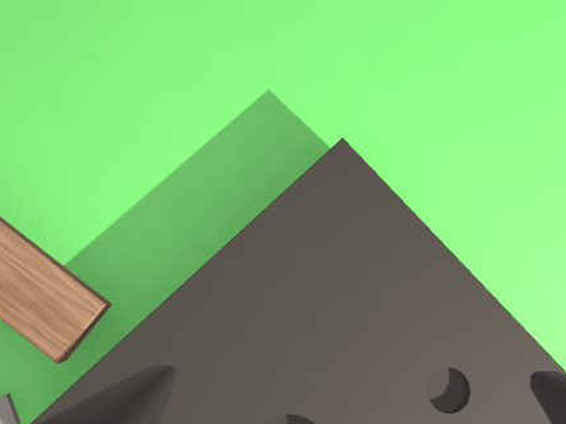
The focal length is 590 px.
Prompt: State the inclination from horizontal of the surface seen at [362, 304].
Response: 0°

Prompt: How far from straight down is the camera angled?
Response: 10°

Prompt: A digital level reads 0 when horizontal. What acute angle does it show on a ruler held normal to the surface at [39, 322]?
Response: 90°

